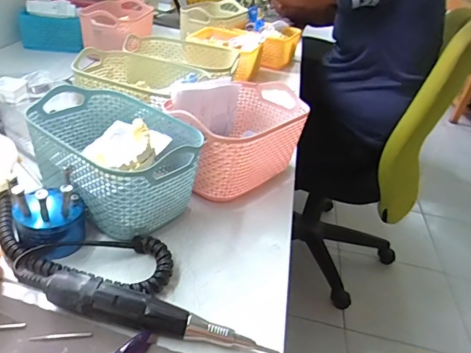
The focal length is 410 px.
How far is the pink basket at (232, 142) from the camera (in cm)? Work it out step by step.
Endpoints: (163, 109), (309, 109)
True span ≈ 17.2 cm
Apparent span = 309 − 163 = 146 px
Depth = focal length × true span ÷ apparent span = 410 × 17.2 ÷ 146 = 48.3 cm
